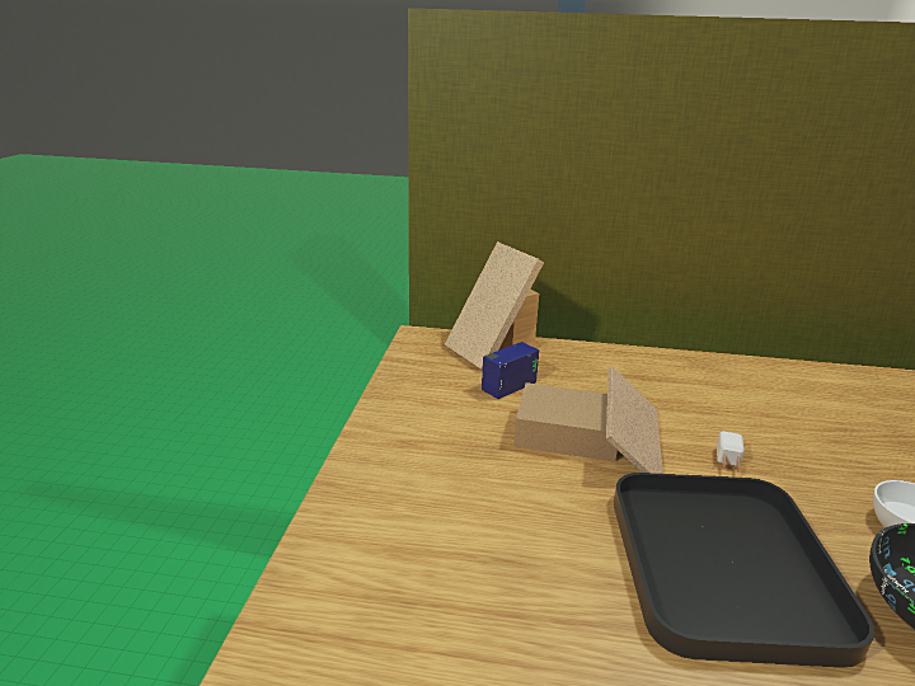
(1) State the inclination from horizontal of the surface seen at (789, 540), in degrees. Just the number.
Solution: 0
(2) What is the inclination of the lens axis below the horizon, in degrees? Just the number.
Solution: 26
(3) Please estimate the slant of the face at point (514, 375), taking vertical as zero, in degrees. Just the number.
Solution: 0
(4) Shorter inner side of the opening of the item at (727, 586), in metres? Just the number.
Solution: 0.147
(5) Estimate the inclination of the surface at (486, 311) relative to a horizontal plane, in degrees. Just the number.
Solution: 58
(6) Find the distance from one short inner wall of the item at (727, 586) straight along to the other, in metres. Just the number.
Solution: 0.177
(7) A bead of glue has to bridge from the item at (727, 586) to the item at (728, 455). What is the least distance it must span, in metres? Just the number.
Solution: 0.022
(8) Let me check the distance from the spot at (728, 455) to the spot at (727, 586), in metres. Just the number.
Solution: 0.170
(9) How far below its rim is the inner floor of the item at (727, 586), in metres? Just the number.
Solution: 0.016
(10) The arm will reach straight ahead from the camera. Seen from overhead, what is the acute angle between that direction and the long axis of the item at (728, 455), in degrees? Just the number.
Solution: 18
